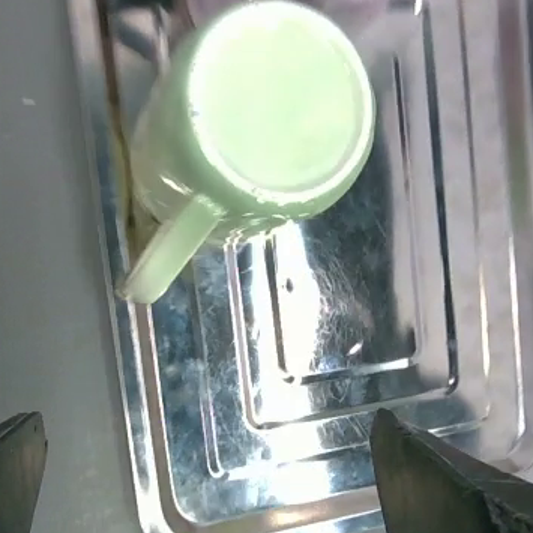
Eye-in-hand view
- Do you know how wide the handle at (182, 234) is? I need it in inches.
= 0.7
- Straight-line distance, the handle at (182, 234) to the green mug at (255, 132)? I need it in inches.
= 1.9
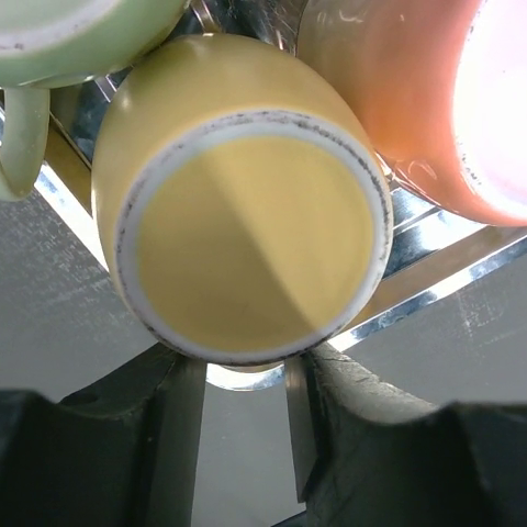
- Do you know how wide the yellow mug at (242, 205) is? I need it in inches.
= 2.1
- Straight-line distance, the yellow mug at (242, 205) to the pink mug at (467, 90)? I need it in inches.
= 2.1
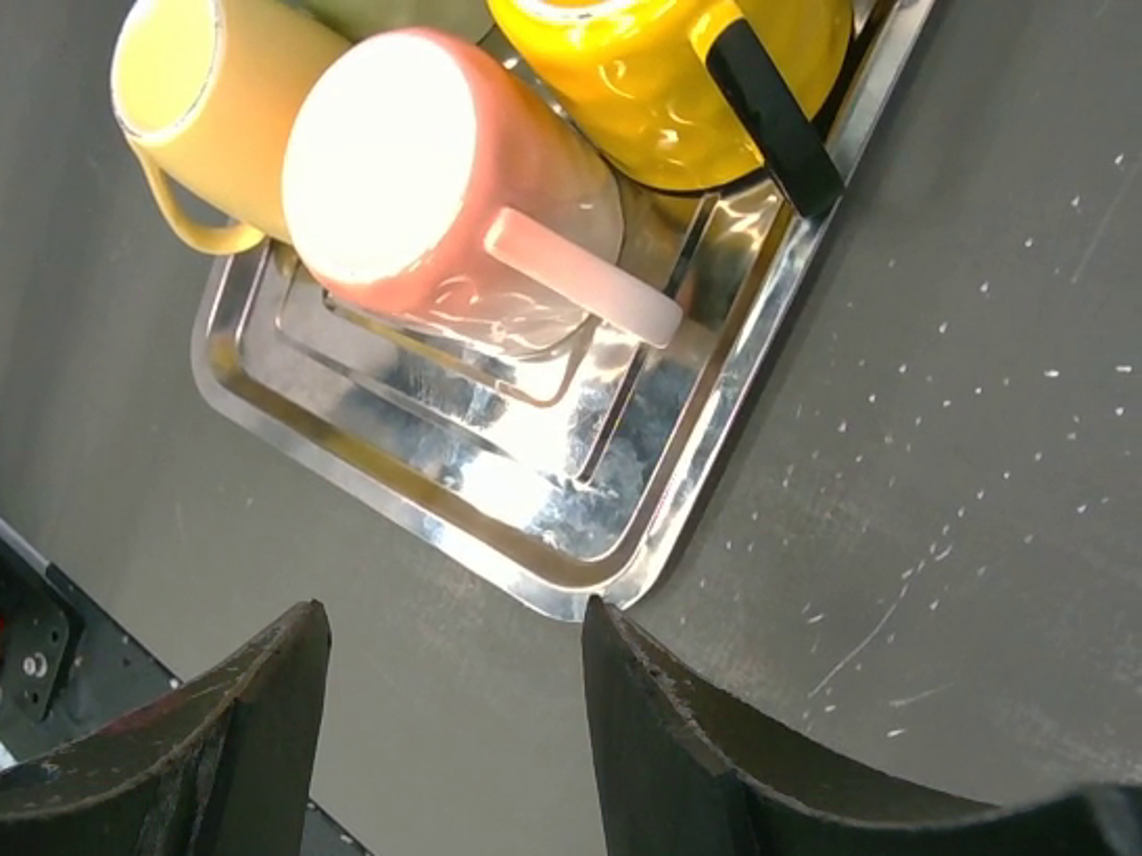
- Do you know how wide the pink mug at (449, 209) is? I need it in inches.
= 3.0
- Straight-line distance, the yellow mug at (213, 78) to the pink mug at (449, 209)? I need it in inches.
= 3.9
